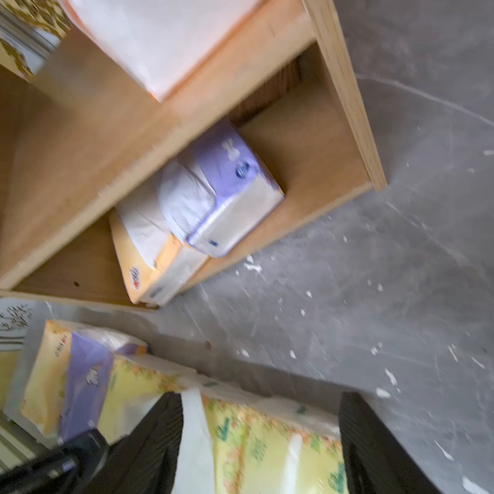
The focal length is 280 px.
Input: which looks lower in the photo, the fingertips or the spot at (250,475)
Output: The spot at (250,475)
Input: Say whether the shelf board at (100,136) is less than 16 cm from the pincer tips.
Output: No
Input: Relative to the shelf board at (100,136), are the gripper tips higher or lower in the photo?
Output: Lower
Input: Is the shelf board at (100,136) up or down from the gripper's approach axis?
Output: Up
